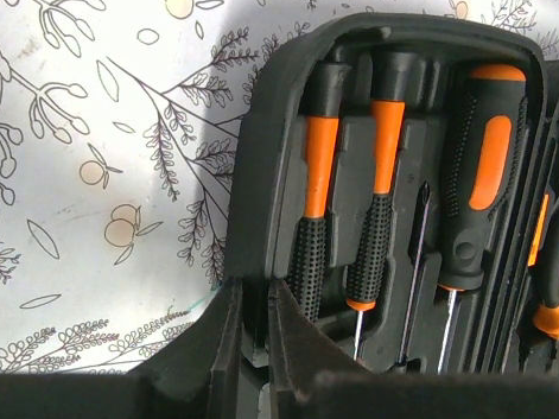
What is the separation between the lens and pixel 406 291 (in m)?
0.191

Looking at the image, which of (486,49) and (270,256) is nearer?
(270,256)

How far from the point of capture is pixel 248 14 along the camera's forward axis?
0.147 meters

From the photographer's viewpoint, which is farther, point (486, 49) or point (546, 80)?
point (546, 80)

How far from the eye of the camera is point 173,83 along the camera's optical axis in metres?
0.138

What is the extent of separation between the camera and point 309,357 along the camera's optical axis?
8.3 centimetres

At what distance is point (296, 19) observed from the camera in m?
0.158

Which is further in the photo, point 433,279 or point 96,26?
point 433,279

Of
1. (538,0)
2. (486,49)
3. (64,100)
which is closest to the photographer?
(64,100)

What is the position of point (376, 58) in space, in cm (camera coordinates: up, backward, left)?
(5.0, -15.5, -3.2)

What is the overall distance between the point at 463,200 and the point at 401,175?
4.0 cm

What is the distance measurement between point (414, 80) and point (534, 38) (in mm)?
122

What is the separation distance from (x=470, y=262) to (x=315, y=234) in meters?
0.094

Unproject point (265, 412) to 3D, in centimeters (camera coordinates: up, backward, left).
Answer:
(-6.9, -15.3, 0.5)

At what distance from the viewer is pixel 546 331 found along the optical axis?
0.952 ft

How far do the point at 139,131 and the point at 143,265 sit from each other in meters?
0.042

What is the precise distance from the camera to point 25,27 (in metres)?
0.112

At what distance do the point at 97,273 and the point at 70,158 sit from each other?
3.6cm

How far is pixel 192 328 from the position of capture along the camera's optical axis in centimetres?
9.8

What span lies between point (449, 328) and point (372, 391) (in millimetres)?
207

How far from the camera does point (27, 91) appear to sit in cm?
11.5

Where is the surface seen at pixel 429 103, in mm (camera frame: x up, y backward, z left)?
(40, -181, -57)

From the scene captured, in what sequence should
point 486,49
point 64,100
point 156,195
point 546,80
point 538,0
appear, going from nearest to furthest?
point 64,100 → point 156,195 → point 486,49 → point 546,80 → point 538,0
